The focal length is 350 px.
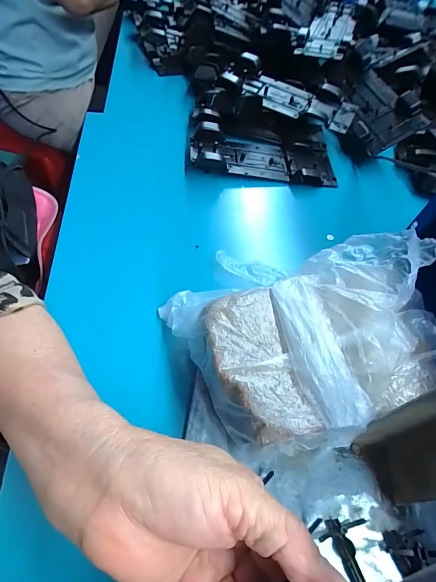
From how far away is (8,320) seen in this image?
0.230m

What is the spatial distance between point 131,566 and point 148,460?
43 millimetres

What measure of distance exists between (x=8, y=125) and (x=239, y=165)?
81.1 cm

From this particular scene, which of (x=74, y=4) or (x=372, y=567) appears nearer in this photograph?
(x=372, y=567)

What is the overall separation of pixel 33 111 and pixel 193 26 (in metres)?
0.467

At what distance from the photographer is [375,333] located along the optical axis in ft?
0.791

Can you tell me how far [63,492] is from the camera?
153mm

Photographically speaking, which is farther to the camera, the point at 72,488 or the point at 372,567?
the point at 372,567

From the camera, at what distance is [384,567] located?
22.9cm

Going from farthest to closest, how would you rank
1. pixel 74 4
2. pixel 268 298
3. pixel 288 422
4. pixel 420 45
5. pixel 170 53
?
pixel 74 4, pixel 170 53, pixel 420 45, pixel 268 298, pixel 288 422

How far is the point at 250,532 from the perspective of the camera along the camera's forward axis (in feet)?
0.450

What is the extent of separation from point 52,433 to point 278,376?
0.144 m

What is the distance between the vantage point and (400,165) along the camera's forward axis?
49.0cm

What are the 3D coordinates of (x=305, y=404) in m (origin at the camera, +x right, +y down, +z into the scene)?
(0.057, 0.075, 0.229)

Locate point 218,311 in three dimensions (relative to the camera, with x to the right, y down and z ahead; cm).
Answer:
(0.0, 1.7, 26.1)

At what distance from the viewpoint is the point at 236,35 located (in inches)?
23.65

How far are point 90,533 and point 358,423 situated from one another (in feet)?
0.554

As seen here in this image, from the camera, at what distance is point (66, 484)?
15.4 centimetres

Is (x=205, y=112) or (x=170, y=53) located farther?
(x=170, y=53)

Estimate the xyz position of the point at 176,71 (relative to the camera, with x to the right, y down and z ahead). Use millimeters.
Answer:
(-74, -379, 623)

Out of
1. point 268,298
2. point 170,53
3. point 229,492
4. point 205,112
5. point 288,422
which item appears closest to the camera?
point 229,492

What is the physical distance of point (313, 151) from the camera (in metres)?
0.502
